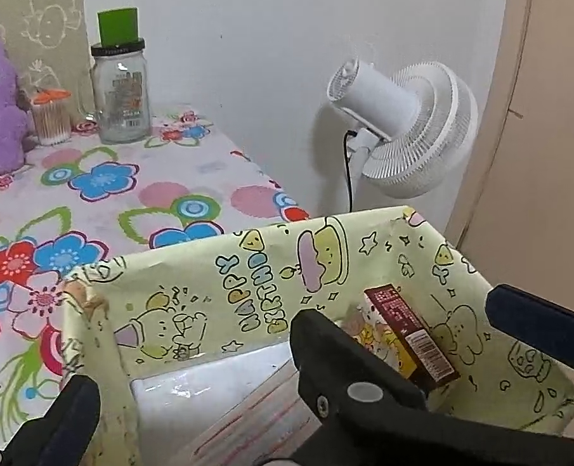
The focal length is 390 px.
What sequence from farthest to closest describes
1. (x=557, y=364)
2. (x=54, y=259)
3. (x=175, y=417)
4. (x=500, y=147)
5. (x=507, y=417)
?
(x=500, y=147)
(x=54, y=259)
(x=175, y=417)
(x=507, y=417)
(x=557, y=364)

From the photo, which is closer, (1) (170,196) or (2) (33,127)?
(1) (170,196)

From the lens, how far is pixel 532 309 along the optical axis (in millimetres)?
129

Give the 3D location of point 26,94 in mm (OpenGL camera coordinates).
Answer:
(-407, 242, -503)

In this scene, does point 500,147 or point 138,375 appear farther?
point 500,147

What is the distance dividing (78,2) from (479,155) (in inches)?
44.90

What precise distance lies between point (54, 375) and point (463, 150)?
67.4cm

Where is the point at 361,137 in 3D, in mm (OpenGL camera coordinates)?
(144, 181, -722)

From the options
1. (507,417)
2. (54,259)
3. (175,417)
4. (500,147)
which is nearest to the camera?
(507,417)

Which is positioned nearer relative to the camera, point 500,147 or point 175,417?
point 175,417

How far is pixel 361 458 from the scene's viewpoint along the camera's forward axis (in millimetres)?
60

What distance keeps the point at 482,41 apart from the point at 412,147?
61.4cm

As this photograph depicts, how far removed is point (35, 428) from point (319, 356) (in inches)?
2.84

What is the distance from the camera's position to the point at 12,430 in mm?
173

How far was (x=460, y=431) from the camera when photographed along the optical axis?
58 mm

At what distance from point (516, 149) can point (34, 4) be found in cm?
119.8

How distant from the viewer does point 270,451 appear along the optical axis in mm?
176

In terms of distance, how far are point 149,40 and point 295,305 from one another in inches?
21.84

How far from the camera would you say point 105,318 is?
0.549ft

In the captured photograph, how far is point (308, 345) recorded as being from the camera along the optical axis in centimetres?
10.2

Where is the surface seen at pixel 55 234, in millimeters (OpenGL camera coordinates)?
(-223, 3, -332)

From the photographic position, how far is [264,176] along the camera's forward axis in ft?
1.506

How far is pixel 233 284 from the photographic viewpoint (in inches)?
7.78
